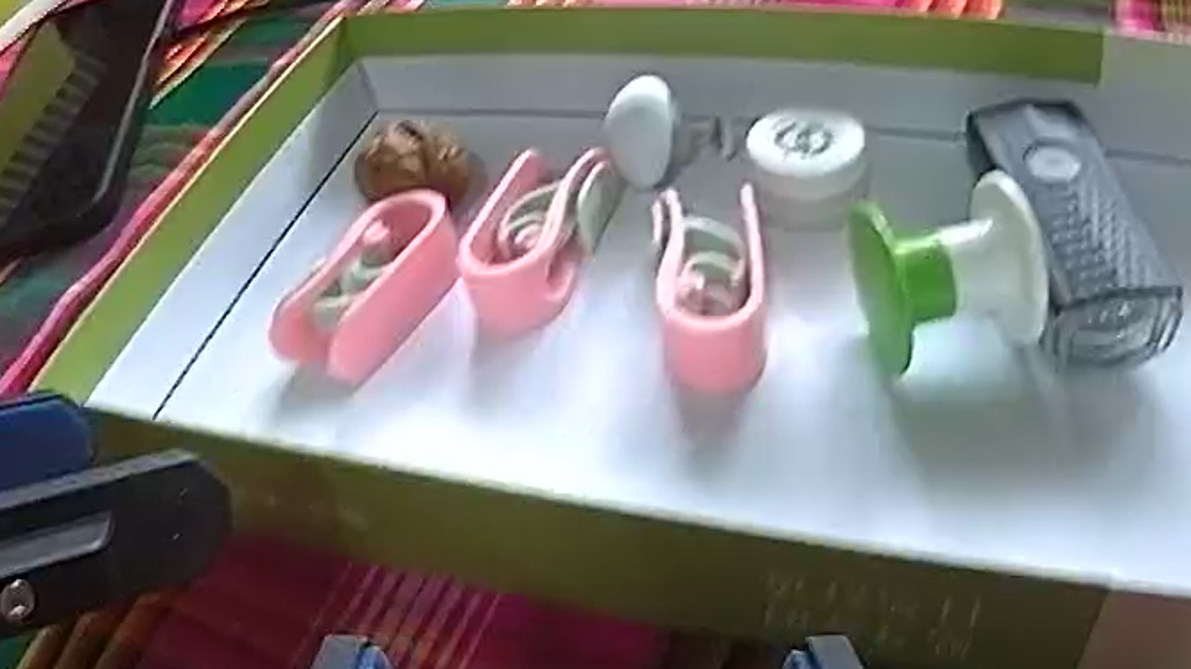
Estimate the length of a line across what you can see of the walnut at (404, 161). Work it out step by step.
Real size ≈ 2.9 cm
Endpoints: (356, 158), (474, 167)
Size in the image = √((474 − 356)² + (167 − 158)²) = 118 px
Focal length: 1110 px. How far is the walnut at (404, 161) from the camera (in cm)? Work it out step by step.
Depth = focal length × real size / size in the image = 1110 × 2.9 / 118 = 27.3 cm
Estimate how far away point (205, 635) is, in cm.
20.4
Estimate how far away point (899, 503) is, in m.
0.193
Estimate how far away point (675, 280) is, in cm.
21.8
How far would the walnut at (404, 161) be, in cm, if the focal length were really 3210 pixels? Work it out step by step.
Depth = focal length × real size / size in the image = 3210 × 2.9 / 118 = 78.9 cm
